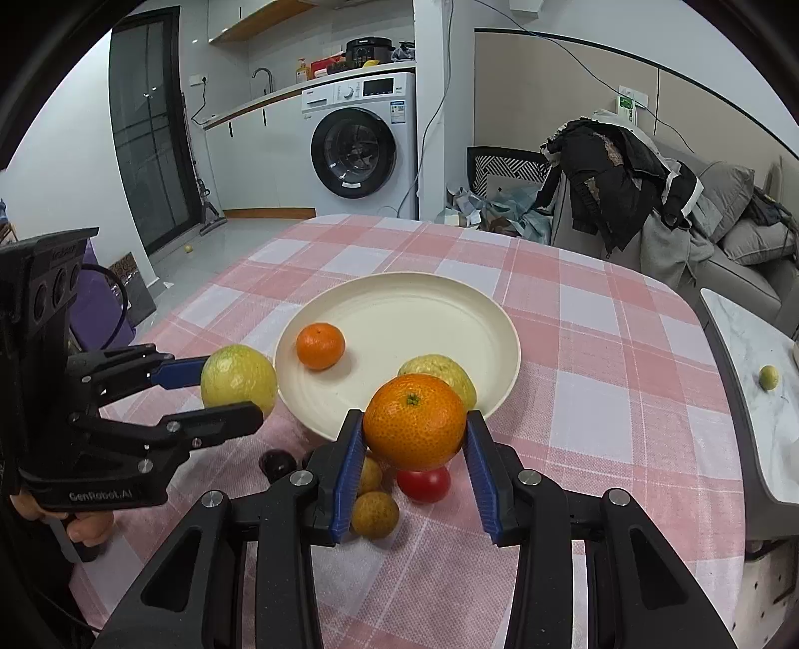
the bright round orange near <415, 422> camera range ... 10.2 centimeters.
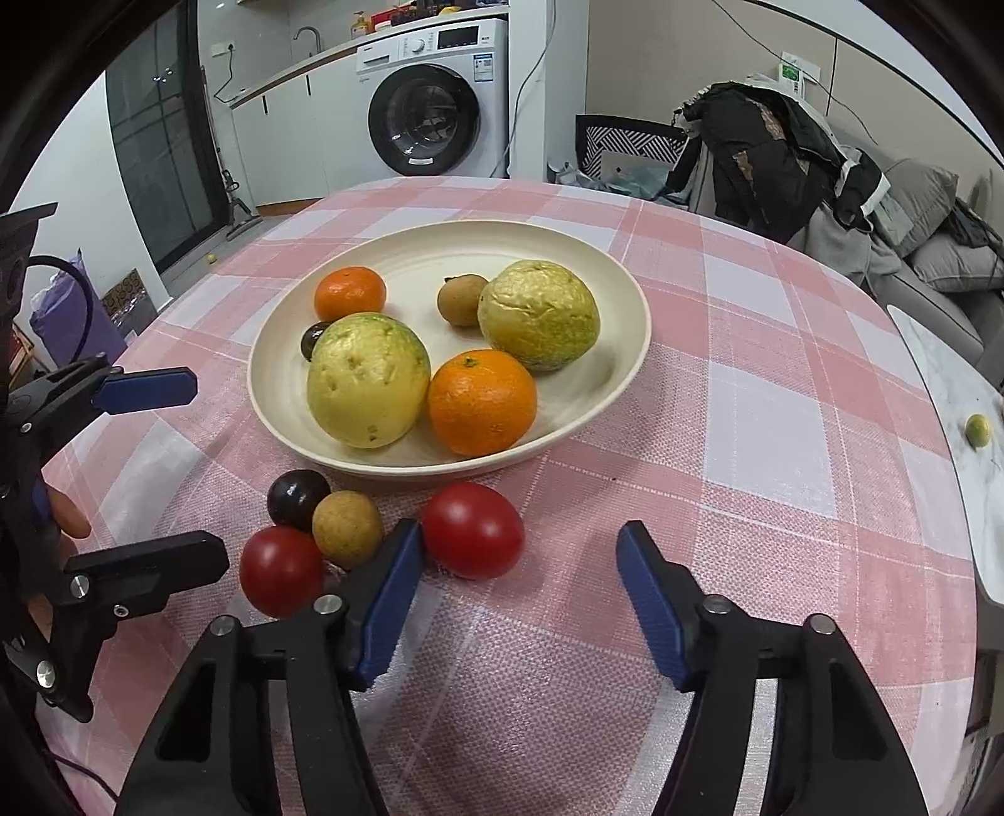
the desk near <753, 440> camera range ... 15.2 centimeters.
